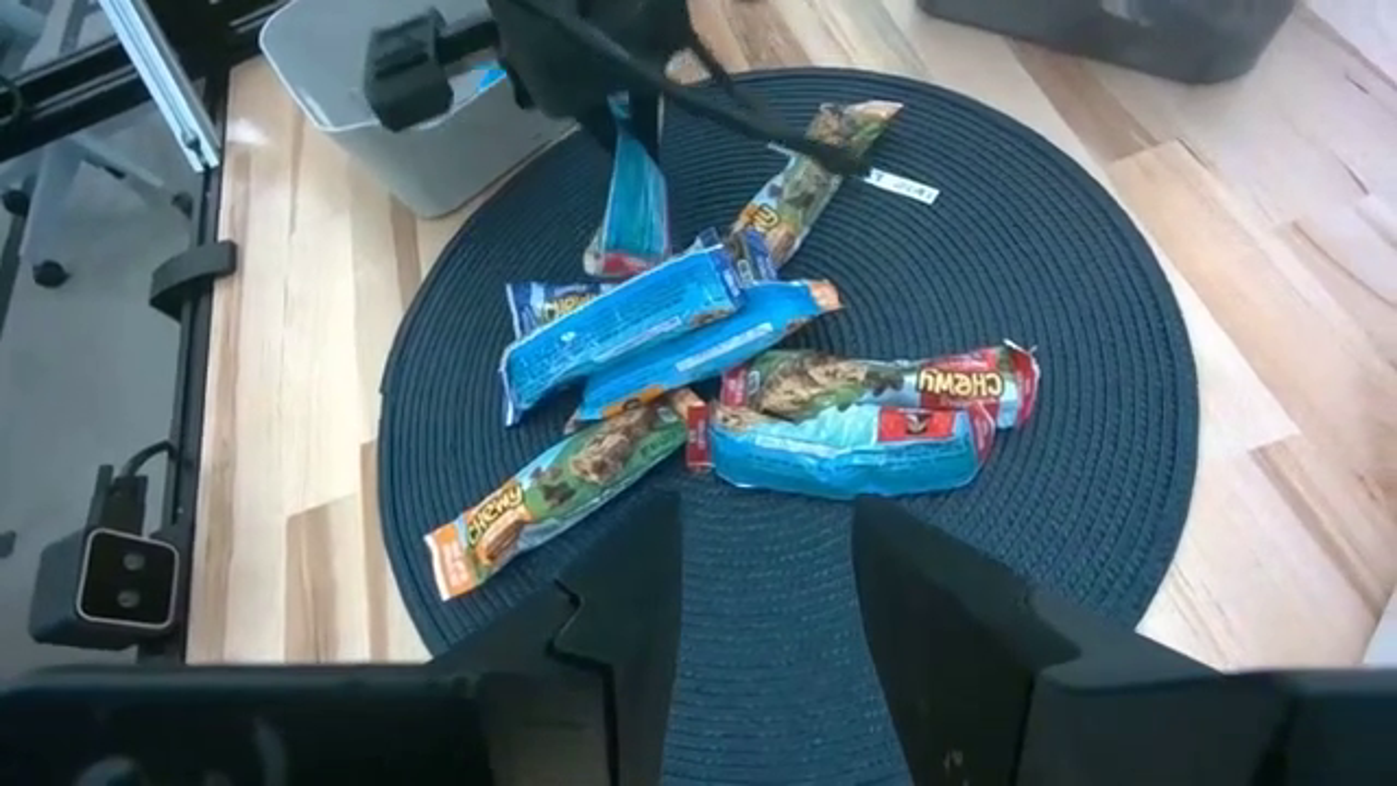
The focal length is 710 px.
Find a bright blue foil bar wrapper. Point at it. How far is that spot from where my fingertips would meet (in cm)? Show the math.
Where the fingertips would meet: at (768, 519), depth ≈ 10.9 cm
Bright blue foil bar wrapper: at (682, 295), depth ≈ 31.0 cm
Forward = object depth − fingertip depth = 31.0 − 10.9 = 20.1 cm
Right of the fingertips ≈ -1.8 cm
Down from the fingertips ≈ -6.3 cm
Distance = √(forward² + right² + down²) = √(20.1² + (-1.8)² + (-6.3)²) = 21.1 cm
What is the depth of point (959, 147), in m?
0.363
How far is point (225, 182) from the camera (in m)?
0.494
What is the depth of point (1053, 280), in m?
0.320
